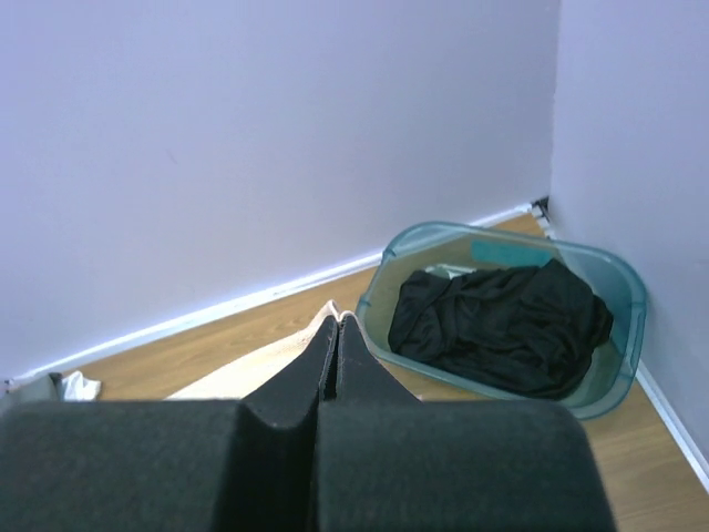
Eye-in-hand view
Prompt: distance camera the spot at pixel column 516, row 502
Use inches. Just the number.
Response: 1.2

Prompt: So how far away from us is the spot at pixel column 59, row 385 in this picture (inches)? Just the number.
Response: 30.1

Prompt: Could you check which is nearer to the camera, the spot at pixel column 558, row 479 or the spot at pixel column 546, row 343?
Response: spot at pixel column 558, row 479

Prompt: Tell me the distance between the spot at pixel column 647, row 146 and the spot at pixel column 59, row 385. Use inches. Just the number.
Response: 37.6

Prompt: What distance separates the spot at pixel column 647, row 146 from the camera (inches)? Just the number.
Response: 18.0

